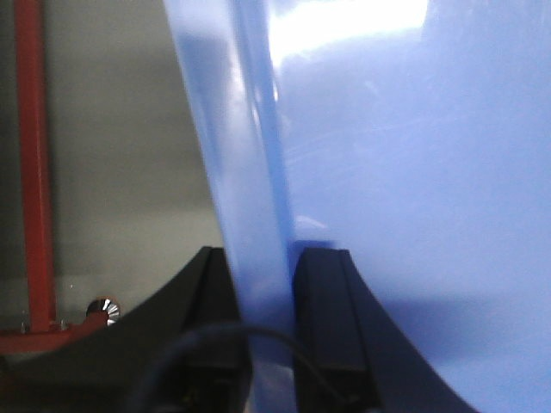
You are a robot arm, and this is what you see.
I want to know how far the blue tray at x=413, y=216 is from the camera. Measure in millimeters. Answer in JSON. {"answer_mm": 141}
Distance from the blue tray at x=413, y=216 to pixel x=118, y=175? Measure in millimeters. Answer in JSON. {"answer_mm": 879}
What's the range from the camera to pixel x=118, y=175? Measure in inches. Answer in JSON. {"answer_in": 36.9}
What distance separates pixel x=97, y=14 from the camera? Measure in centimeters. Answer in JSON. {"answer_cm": 100.8}
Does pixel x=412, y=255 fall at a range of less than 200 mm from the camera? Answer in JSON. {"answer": true}
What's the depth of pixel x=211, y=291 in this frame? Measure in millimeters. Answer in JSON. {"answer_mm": 94}
